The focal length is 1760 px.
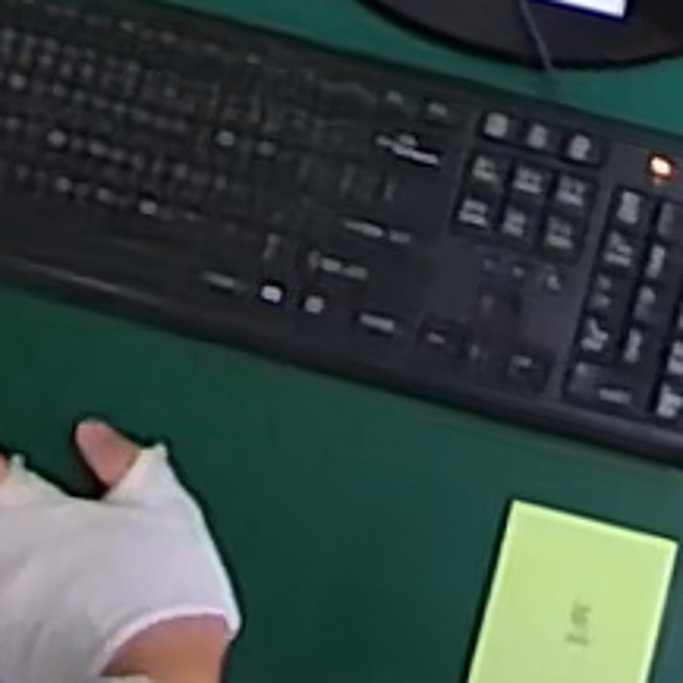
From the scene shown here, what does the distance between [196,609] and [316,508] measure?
0.065m

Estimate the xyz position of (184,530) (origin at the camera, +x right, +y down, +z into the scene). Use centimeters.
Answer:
(-6.5, 7.8, 75.0)

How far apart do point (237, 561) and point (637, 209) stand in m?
0.228

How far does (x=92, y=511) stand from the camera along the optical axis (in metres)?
0.757

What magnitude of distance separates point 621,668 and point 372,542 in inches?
4.61

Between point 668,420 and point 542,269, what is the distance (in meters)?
0.084

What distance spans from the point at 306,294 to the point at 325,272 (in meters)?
0.013

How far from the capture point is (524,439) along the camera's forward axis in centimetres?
75.9

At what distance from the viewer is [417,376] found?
76.3 centimetres

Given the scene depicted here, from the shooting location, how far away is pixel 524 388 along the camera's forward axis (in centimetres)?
75.9

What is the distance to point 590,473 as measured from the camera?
0.757m

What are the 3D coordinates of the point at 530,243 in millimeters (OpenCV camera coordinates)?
(82, -42, 759)

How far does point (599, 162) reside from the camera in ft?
2.505

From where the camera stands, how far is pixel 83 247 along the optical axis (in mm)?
787

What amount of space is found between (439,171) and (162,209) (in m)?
0.123

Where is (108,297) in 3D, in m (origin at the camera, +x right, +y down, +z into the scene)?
(-0.101, -0.020, 0.783)

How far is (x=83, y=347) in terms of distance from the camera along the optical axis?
78.2cm

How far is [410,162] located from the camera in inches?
30.28
